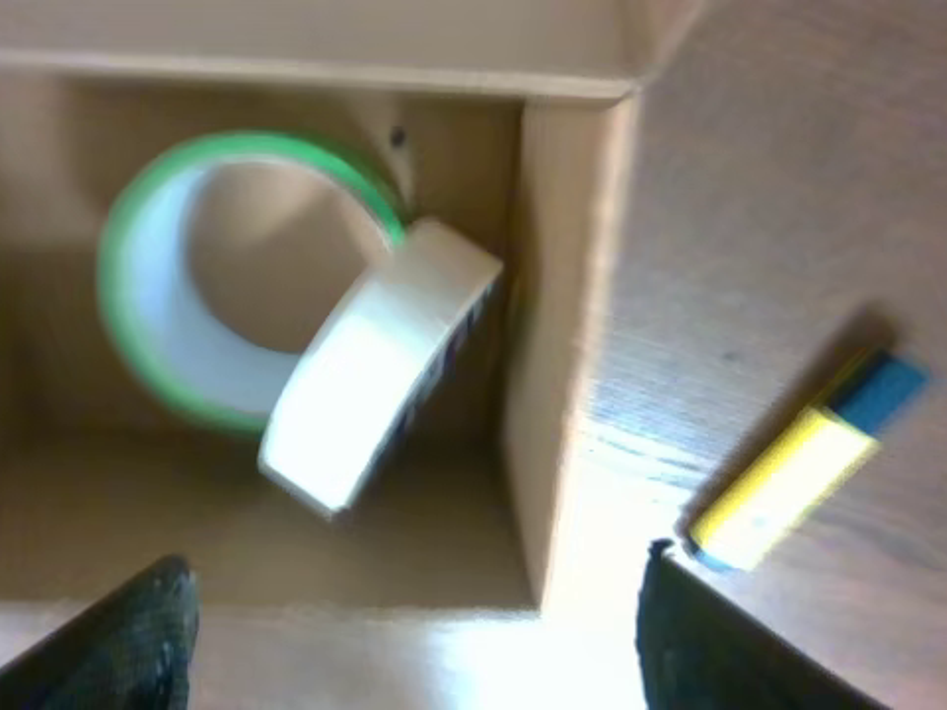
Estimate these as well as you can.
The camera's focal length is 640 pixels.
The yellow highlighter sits 10.1 inches from the camera.
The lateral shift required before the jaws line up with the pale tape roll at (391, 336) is 0.3 inches to the left.
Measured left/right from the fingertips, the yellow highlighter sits 6.3 inches to the right.
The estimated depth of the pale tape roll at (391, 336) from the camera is 6.5 inches.
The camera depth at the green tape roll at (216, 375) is 8.5 inches.
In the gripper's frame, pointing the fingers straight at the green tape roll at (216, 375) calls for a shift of 2.7 inches to the left and 1.0 inches down.
